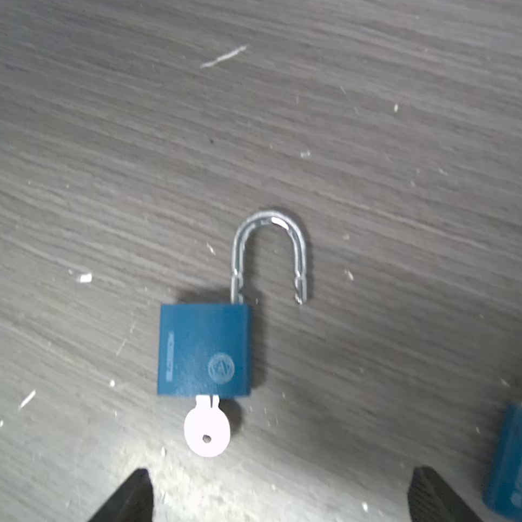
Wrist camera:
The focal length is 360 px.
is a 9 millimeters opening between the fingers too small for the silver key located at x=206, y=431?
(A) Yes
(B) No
A
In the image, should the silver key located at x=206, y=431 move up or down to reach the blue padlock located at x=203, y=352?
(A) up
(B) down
A
